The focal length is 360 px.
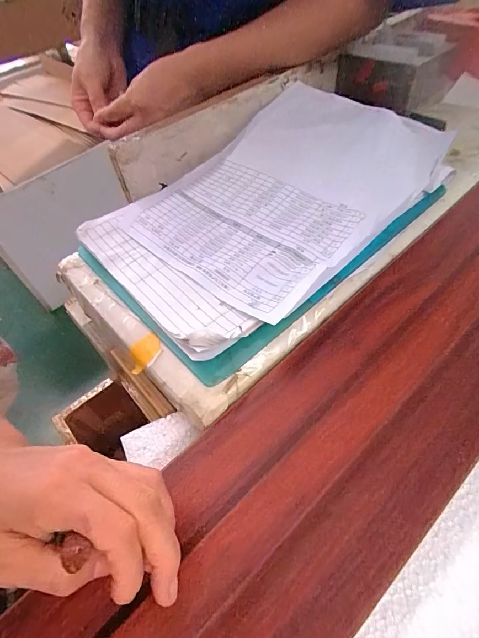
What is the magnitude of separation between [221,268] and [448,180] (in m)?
0.257

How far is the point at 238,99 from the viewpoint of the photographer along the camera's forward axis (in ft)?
1.302

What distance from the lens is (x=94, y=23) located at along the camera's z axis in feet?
1.419

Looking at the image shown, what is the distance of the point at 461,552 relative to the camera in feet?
0.679

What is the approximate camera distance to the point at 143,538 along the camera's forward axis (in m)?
0.173

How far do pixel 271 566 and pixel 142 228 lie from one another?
0.293 meters

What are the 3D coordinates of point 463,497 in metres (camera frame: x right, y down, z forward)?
(0.141, 0.112, 0.224)

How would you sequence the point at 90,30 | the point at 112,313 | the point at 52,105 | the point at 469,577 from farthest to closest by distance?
the point at 52,105 > the point at 90,30 > the point at 112,313 > the point at 469,577

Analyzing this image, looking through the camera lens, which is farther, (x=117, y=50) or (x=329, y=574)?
(x=117, y=50)

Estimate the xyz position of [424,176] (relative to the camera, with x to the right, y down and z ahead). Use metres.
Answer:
(0.180, -0.139, 0.346)

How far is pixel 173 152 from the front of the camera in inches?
15.09

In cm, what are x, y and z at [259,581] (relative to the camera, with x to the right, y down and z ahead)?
(1.1, 13.7, 18.6)

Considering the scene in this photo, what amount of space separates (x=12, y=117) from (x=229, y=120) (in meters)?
1.684

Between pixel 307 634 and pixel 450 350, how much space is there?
0.648 feet

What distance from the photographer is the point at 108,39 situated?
44.6cm

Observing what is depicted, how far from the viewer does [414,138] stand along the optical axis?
1.235 ft

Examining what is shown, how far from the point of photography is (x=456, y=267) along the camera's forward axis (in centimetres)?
30.7

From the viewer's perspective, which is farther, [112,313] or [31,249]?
[31,249]

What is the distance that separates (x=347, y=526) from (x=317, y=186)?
0.933ft

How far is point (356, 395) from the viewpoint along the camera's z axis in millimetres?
244

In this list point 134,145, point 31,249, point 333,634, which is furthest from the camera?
point 31,249

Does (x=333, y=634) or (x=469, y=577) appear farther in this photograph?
(x=469, y=577)

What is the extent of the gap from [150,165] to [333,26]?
0.289 m
